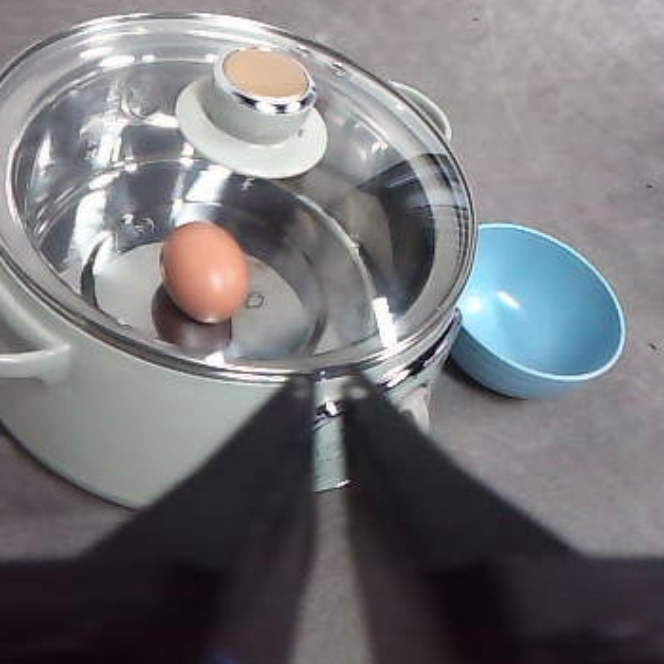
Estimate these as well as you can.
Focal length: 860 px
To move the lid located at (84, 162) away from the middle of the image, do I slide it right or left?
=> Left.
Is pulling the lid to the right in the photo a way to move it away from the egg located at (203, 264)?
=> No.
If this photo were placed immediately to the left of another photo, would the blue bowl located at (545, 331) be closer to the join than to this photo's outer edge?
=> Yes.
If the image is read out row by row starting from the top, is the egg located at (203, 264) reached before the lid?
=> No.
